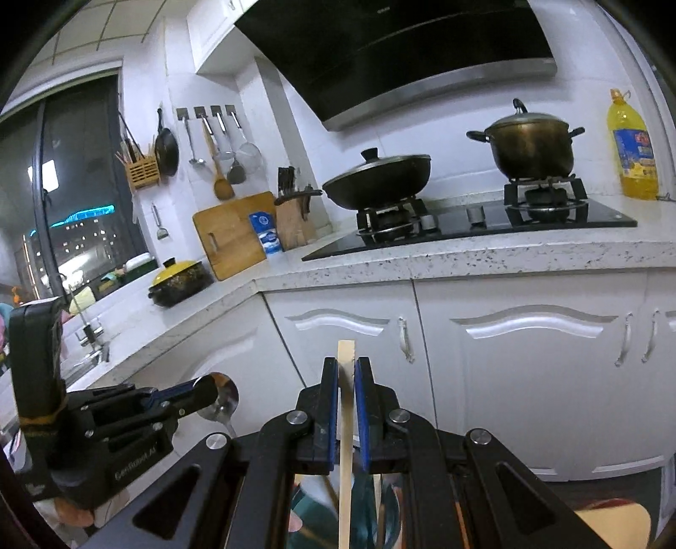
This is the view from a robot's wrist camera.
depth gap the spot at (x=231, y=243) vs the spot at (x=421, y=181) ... 12.3 inches
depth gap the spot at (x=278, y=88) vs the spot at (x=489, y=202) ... 8.9 inches
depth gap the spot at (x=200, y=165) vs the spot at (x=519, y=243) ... 20.4 inches
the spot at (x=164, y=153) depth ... 29.4 inches
